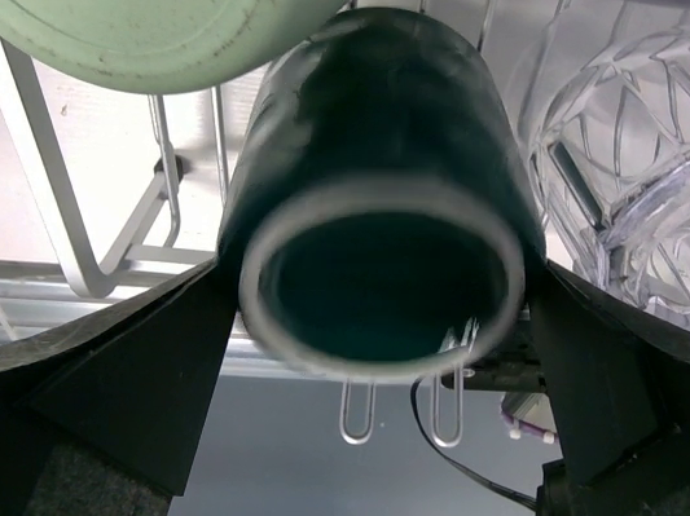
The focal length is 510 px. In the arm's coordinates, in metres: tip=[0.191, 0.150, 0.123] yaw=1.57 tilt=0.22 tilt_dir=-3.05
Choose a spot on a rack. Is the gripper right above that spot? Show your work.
Rack: pixel (27, 298)
Going straight down, the gripper lands at: (380, 267)
Error right in the image ≈ -0.242 m
Error up in the image ≈ -0.140 m
Image right, in the arm's axes = (cos(yaw), sin(yaw)) = (cos(1.57), sin(1.57)) = (0.001, 1.000)
Image up, in the arm's axes = (-sin(yaw), cos(yaw)) = (-1.000, 0.001)
Move = error right * image right + error up * image up = -0.242 * (0.001, 1.000) + (-0.140) * (-1.000, 0.001) = (0.140, -0.242) m
New position = tip + move = (0.191, 0.150) + (0.140, -0.242) = (0.331, -0.092) m
Length of the move = sqrt(0.140^2 + (-0.242)^2) = 0.280 m
Lined up (within 0.02 m)? 0.280 >= 0.02, so no
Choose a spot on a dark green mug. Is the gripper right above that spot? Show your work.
Dark green mug: pixel (381, 238)
Going straight down, the gripper lands at: (380, 267)
Error right in the image ≈ 0.002 m
Error up in the image ≈ 0.026 m
Image right, in the arm's axes = (cos(yaw), sin(yaw)) = (cos(1.57), sin(1.57)) = (0.001, 1.000)
Image up, in the arm's axes = (-sin(yaw), cos(yaw)) = (-1.000, 0.001)
Move = error right * image right + error up * image up = 0.002 * (0.001, 1.000) + 0.026 * (-1.000, 0.001) = (-0.026, 0.002) m
New position = tip + move = (0.191, 0.150) + (-0.026, 0.002) = (0.165, 0.152) m
Length of the move = sqrt((-0.026)^2 + 0.002^2) = 0.026 m
Lined up (within 0.02 m)? 0.026 >= 0.02, so no
